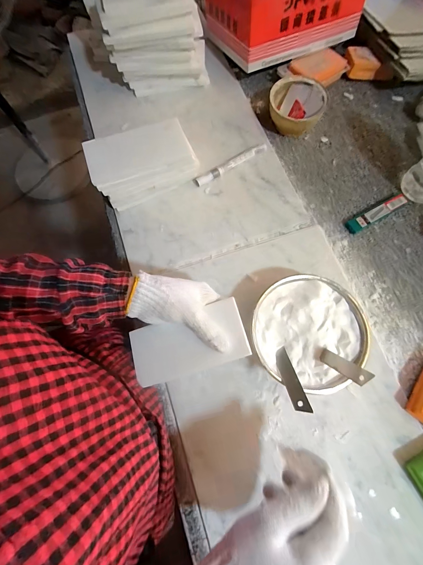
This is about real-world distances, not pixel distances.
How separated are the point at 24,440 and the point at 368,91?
0.757 metres

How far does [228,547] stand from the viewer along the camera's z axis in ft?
0.754

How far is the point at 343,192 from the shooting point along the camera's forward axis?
1.559 ft

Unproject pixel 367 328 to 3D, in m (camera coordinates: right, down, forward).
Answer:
(0.200, 0.059, 0.349)

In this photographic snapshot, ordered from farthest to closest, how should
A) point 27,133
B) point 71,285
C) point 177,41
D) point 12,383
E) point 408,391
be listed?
point 27,133
point 177,41
point 408,391
point 71,285
point 12,383

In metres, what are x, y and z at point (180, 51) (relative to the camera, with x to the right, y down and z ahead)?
(-0.053, -0.402, 0.475)

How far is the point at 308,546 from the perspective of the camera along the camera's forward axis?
0.221 metres

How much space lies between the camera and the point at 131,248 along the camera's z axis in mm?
446

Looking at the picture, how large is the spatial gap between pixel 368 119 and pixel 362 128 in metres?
0.028

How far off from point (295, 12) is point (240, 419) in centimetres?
65.4

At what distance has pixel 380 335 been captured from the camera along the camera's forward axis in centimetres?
40.5

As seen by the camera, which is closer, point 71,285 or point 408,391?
point 71,285

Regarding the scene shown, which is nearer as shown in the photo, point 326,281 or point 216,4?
point 326,281

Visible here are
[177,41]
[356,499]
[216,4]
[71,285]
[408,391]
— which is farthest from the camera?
[216,4]

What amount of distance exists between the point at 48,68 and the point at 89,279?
212.8 centimetres

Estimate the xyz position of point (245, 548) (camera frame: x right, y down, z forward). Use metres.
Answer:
(0.028, 0.218, 0.224)

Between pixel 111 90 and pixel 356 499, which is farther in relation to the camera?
pixel 111 90

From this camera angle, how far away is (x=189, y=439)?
1.177 ft

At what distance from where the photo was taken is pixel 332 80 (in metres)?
0.544

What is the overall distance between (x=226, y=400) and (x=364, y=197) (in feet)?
1.342

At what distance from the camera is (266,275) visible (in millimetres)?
421

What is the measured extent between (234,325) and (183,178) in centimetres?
26.7

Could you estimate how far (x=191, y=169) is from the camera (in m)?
0.443
